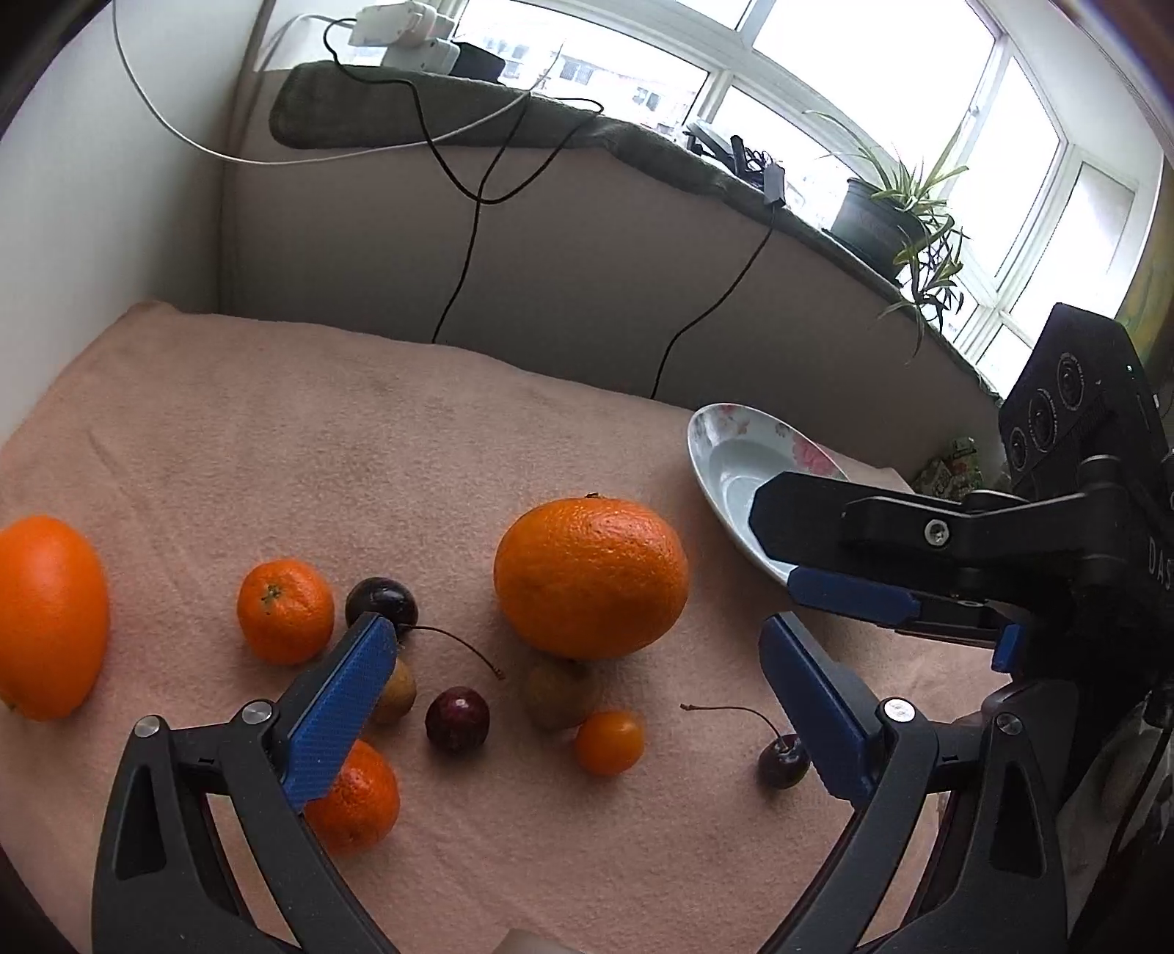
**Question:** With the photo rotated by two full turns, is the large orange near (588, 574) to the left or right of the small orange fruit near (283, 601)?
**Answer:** right

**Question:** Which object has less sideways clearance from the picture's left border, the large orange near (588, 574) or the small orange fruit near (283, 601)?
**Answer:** the small orange fruit

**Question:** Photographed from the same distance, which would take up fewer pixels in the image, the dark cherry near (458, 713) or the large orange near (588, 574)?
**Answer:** the dark cherry

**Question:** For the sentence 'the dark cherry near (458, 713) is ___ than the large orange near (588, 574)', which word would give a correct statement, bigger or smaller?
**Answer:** smaller

